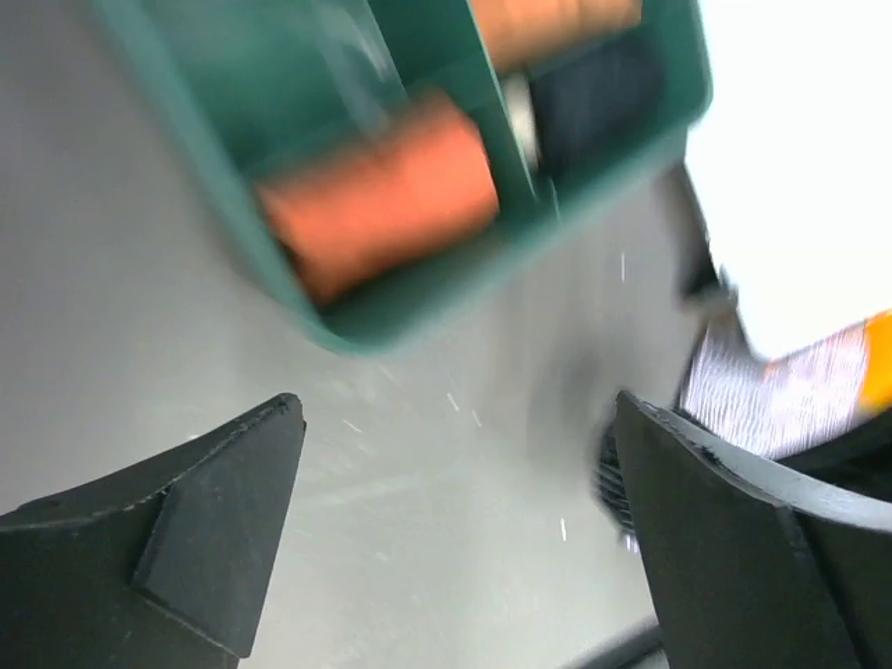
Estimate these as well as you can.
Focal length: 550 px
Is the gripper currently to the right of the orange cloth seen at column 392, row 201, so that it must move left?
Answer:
Yes.
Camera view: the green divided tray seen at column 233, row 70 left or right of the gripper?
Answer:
Left.
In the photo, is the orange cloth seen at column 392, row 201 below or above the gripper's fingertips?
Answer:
Above.
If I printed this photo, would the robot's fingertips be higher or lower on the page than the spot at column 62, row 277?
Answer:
Lower.
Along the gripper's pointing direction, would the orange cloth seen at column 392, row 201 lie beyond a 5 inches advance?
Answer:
No.
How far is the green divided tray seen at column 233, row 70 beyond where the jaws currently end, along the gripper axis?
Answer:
About 5.7 inches.
